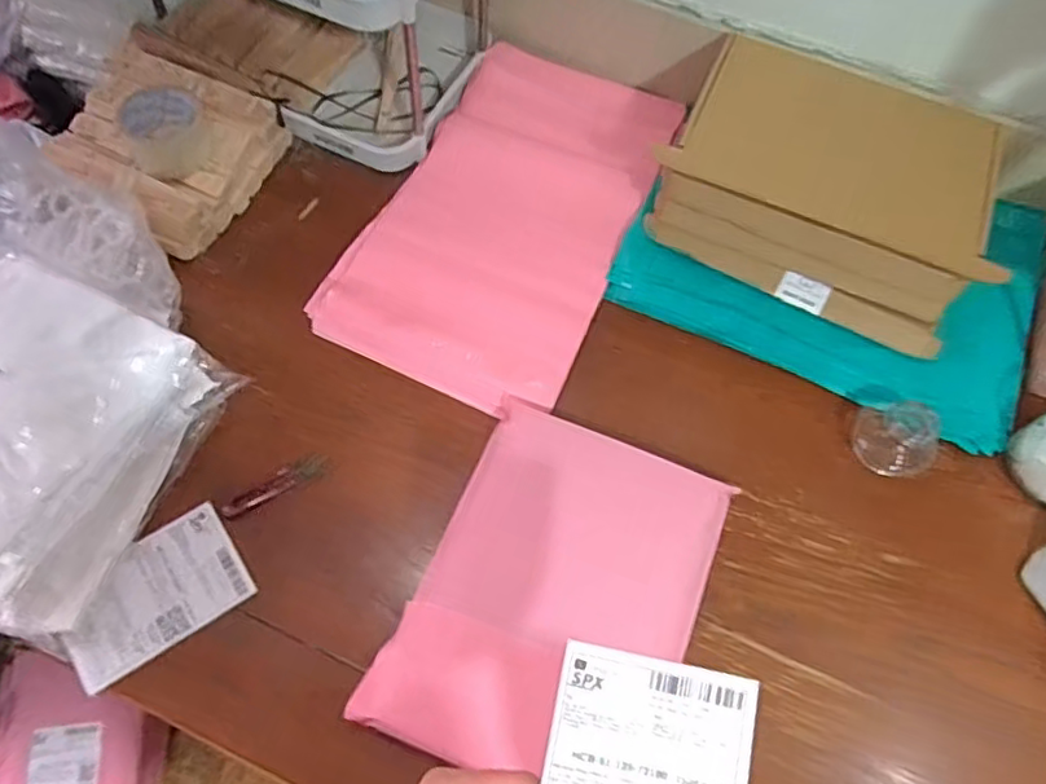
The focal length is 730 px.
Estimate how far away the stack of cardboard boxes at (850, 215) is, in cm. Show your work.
Edges: (679, 129), (1009, 274)
Actual size: about 39.5 cm
Size in pixels = sqrt((1009 - 679)^2 + (274 - 129)^2) = 360 px
Depth = focal length * actual size / size in pixels = 730 * 39.5 / 360 = 80.1 cm
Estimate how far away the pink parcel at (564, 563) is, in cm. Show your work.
Edges: (632, 445), (460, 765)
Actual size: about 31.6 cm
Size in pixels = sqrt((632 - 460)^2 + (765 - 445)^2) = 363 px
Depth = focal length * actual size / size in pixels = 730 * 31.6 / 363 = 63.5 cm
